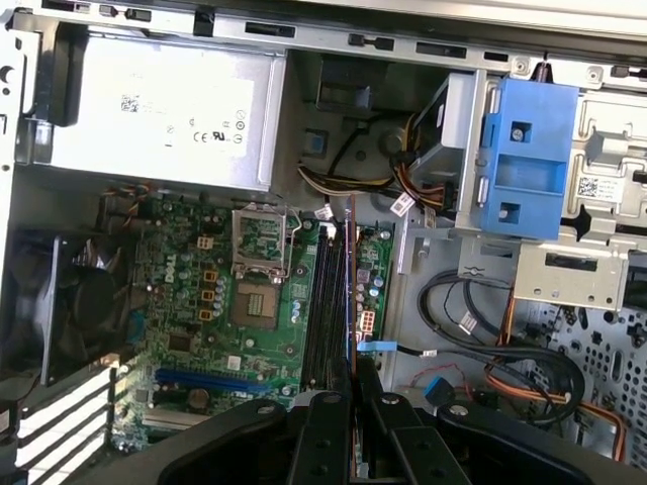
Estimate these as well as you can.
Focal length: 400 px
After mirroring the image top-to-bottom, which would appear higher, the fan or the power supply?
The fan.

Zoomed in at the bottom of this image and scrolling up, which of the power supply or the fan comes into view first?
The fan.

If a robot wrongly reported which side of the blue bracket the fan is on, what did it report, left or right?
Right.

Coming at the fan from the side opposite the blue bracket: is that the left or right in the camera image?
Left.

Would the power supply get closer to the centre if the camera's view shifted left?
Yes.

